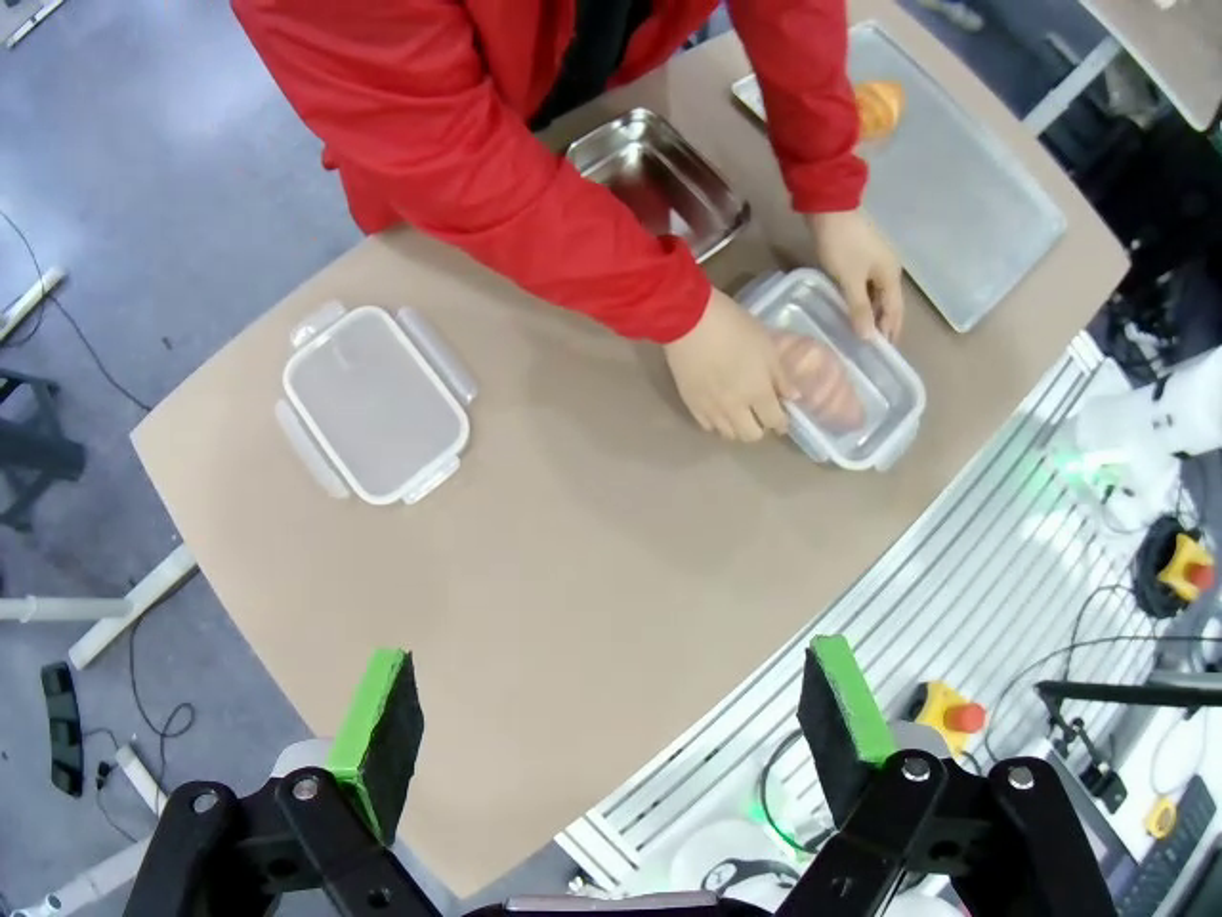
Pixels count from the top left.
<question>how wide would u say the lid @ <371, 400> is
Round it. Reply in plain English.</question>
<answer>The span of the lid @ <371, 400> from edge to edge is 13 centimetres.</answer>
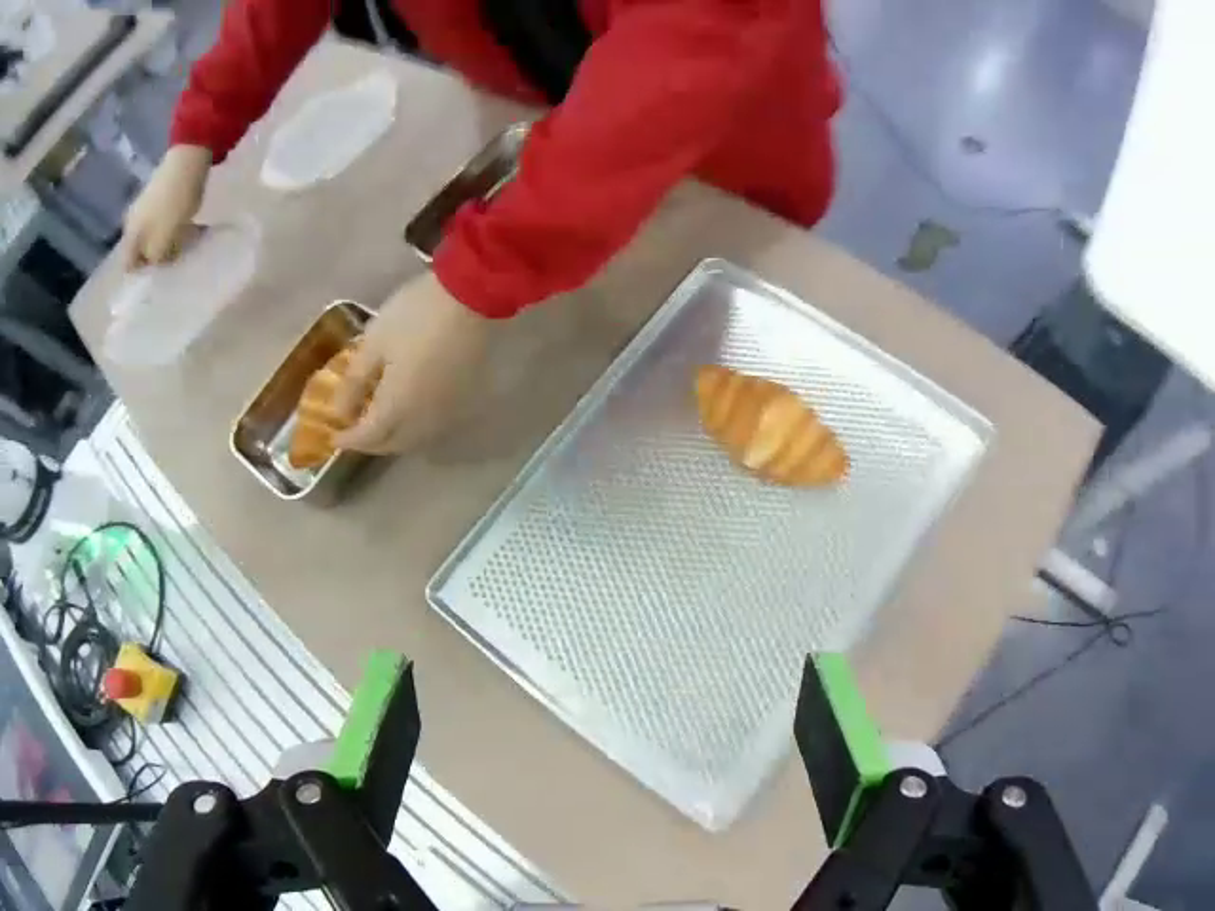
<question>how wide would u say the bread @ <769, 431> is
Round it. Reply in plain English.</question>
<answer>The span of the bread @ <769, 431> from edge to edge is 7 centimetres.</answer>
